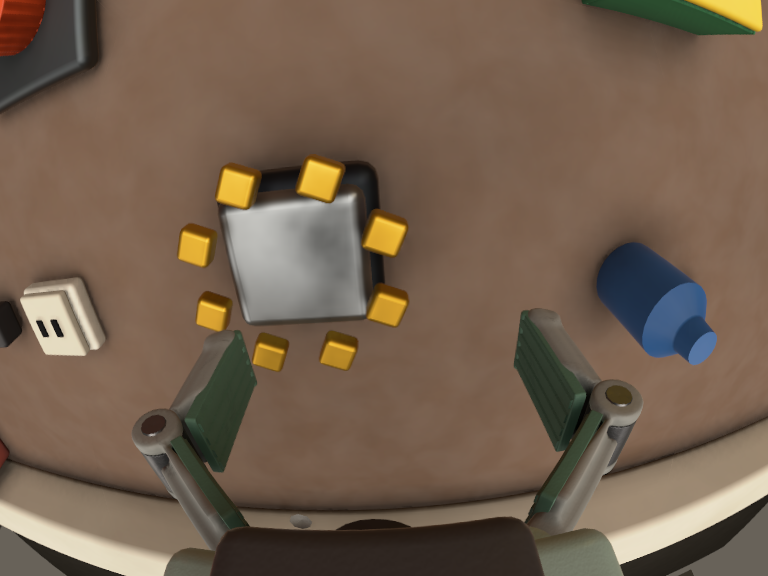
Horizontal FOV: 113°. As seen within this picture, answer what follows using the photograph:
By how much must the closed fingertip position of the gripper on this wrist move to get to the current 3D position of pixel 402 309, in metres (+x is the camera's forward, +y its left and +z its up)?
(0.052, -0.009, 0.011)

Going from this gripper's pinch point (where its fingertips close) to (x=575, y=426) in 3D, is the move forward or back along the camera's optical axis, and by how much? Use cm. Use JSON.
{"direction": "back", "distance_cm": 3.9}

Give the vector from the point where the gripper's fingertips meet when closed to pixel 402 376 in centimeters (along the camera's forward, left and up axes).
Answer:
(15.0, -1.4, -4.5)

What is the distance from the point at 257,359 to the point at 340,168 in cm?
11.0

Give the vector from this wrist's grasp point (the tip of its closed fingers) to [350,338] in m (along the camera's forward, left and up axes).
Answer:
(0.068, 0.017, -0.005)

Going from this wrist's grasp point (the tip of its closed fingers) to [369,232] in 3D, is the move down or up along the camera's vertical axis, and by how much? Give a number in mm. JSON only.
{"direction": "up", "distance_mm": 45}

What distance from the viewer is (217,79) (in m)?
0.184

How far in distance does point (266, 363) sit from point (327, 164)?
110mm

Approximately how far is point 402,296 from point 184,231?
0.358ft

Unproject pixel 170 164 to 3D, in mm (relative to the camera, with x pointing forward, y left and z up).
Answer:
(206, 130, 75)

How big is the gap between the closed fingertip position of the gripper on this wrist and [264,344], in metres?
0.088

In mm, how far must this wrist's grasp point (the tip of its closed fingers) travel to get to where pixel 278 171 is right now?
115

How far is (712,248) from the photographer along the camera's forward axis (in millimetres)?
240

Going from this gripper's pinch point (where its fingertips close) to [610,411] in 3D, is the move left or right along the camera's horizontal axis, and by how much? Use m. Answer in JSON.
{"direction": "right", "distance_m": 0.056}

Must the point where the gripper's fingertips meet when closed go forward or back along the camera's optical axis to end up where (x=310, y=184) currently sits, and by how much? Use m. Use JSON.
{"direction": "forward", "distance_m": 0.023}

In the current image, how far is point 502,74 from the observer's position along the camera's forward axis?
0.618 ft

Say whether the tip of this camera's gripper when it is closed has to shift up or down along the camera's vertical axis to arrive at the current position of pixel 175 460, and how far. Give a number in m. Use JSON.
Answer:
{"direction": "down", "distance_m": 0.020}

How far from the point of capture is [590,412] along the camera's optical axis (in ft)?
0.275

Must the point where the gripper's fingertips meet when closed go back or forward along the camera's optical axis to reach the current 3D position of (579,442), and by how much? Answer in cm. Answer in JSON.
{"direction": "back", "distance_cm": 5.8}

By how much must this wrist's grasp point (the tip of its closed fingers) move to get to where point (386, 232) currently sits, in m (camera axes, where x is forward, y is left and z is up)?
(0.034, -0.002, 0.045)
